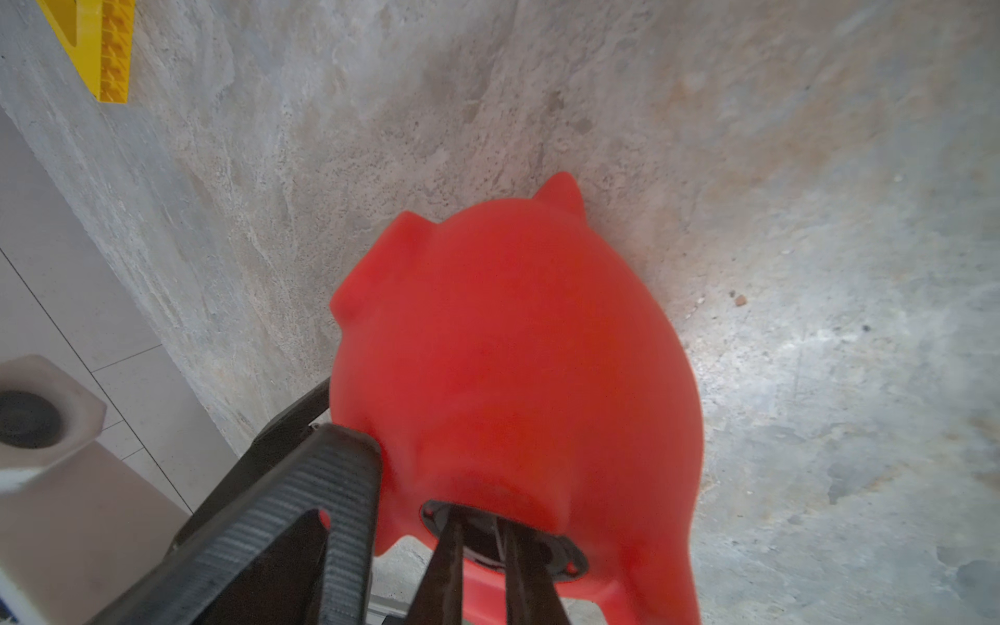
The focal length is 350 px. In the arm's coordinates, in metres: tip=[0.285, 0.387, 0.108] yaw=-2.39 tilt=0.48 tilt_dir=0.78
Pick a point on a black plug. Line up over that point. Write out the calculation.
Black plug: at (546, 550)
Where the gripper would land: (576, 360)
Error right in the image ≈ 0.017 m, ignoring height (the point only appears left of the landing spot because of the viewpoint)
Error up in the image ≈ 0.013 m, ignoring height (the point only appears below the landing spot because of the viewpoint)
Image right, in the arm's axes = (cos(yaw), sin(yaw)) = (cos(-2.39), sin(-2.39)) = (-0.731, -0.683)
Image up, in the arm's axes = (-sin(yaw), cos(yaw)) = (0.683, -0.731)
Move = error right × image right + error up × image up = 0.017 × (-0.731, -0.683) + 0.013 × (0.683, -0.731) = (-0.004, -0.021) m
New position = tip + move = (0.285, 0.387) + (-0.004, -0.021) = (0.281, 0.366) m
Length of the move = √((-0.004)² + (-0.021)²) = 0.021 m
Lined up already (within 0.02 m)? 0.021 ≥ 0.02, so no
